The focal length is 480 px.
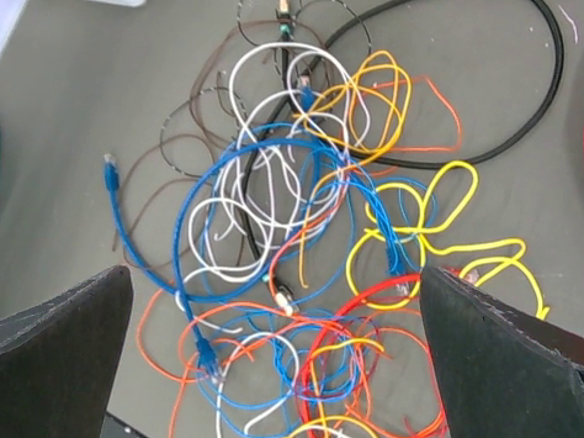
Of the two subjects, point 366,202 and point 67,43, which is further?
point 67,43

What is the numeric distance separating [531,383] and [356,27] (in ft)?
1.527

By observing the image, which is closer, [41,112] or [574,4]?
[574,4]

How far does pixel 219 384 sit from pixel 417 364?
183 mm

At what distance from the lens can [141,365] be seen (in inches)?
19.14

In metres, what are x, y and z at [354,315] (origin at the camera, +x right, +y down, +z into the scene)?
(0.055, 0.085, 0.430)

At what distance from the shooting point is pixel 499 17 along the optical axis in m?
0.450

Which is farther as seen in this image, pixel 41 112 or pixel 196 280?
pixel 41 112

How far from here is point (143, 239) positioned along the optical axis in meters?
0.516

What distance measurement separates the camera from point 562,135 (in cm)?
41.2

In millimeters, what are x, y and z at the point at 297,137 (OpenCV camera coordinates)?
(5, -82, 483)

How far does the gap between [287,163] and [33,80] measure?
381 millimetres

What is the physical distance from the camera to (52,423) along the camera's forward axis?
98mm

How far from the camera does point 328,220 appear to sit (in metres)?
0.454

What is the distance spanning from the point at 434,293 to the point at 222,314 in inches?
14.10

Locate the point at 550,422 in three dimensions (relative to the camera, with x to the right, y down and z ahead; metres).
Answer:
(0.042, 0.033, 0.079)

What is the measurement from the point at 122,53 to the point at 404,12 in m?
0.335

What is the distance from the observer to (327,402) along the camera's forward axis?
1.380 ft

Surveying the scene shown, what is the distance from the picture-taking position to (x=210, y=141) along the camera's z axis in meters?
0.517

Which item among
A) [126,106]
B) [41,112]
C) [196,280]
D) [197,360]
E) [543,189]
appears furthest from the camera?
[41,112]

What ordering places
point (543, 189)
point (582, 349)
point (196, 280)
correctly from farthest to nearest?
point (196, 280)
point (543, 189)
point (582, 349)

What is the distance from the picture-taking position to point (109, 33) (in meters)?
0.594

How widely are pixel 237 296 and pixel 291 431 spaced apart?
13.1 centimetres
